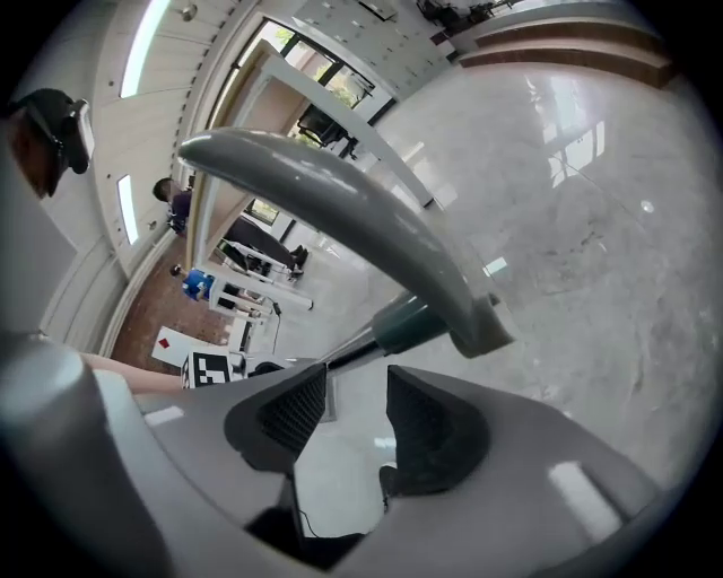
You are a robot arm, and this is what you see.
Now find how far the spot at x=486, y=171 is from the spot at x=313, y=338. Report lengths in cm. ~106.0 centimetres
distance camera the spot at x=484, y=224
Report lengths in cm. ~40.1 centimetres
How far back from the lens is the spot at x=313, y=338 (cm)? ~88.9 centimetres
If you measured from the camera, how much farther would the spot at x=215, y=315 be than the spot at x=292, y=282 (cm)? ~119.4 centimetres
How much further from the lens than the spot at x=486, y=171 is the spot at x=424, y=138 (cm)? ~37.9 centimetres
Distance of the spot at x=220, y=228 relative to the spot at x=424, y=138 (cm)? ~136.0 centimetres
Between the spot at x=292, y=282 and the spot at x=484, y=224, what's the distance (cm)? ~162.8 centimetres
